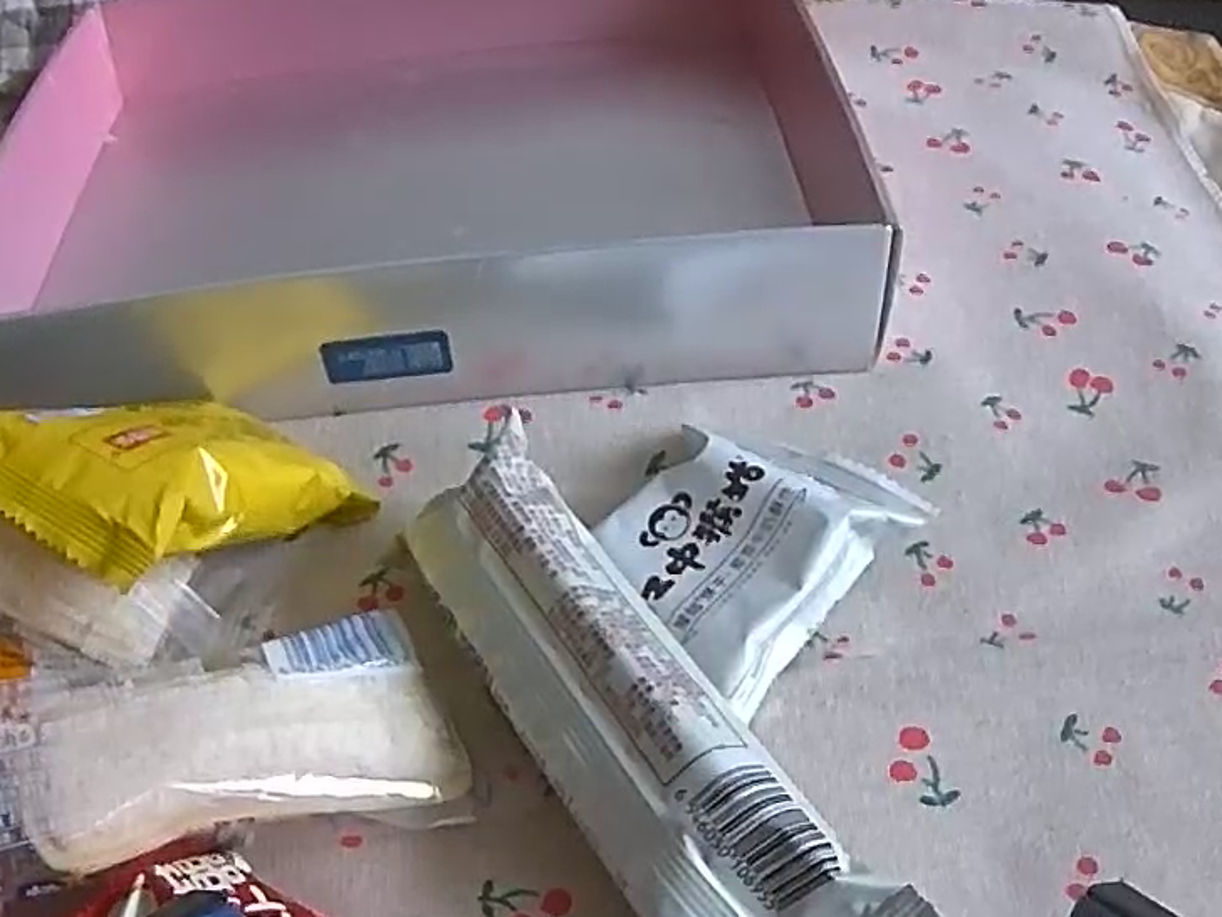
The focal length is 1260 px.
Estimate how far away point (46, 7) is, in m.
0.411
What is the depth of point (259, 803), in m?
0.216
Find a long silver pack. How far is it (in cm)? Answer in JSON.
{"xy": [658, 748], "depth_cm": 21.4}
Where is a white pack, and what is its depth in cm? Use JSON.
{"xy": [757, 551], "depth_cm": 26.1}
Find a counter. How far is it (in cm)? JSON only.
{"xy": [1162, 647], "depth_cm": 26.1}
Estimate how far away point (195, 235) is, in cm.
36.3
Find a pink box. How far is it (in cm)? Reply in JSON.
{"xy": [408, 351], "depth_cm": 29.7}
